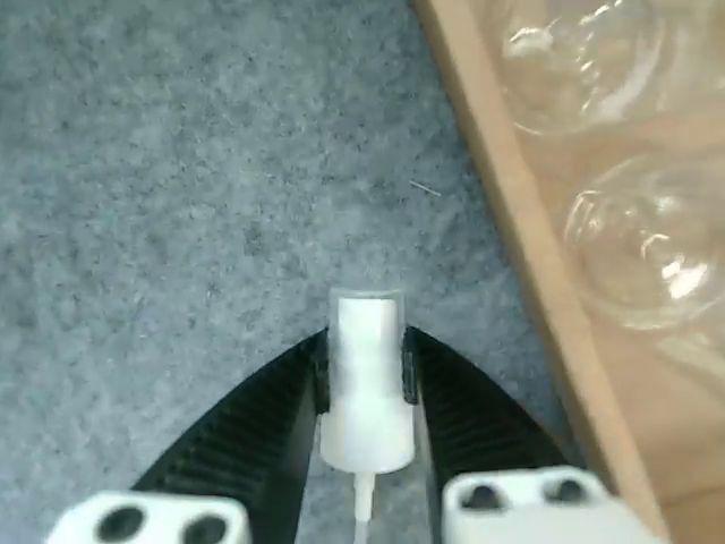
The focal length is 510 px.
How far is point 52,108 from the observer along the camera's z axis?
12.7 centimetres

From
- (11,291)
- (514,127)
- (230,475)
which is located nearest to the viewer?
(230,475)

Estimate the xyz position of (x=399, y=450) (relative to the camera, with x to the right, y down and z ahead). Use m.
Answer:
(0.009, 0.043, 0.125)

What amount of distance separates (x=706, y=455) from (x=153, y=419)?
0.142 metres

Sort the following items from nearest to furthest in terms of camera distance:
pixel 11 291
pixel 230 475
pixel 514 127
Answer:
pixel 230 475 < pixel 514 127 < pixel 11 291

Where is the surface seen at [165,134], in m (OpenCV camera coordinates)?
(-0.048, -0.034, 0.125)

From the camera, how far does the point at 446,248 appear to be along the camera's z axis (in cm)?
12.4

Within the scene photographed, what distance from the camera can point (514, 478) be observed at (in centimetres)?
7.9

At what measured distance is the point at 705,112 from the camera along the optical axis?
0.367ft

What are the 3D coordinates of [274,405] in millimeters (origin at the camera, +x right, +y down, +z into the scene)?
(-18, 27, 104)

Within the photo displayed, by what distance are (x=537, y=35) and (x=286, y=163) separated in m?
0.063

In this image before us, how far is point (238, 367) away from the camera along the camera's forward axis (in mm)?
135

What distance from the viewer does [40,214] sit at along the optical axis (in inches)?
5.20

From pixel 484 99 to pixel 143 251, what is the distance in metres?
0.094

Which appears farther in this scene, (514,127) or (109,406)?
(109,406)

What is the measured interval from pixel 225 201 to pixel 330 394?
2.13 inches

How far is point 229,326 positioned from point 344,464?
0.148ft

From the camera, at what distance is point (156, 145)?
0.126 metres

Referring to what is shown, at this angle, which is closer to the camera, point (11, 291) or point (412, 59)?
point (412, 59)

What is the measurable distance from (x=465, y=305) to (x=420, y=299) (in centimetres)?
1.1

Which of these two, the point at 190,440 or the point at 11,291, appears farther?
the point at 11,291

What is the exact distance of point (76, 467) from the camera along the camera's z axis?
14.5 cm

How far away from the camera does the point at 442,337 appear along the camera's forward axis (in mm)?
128
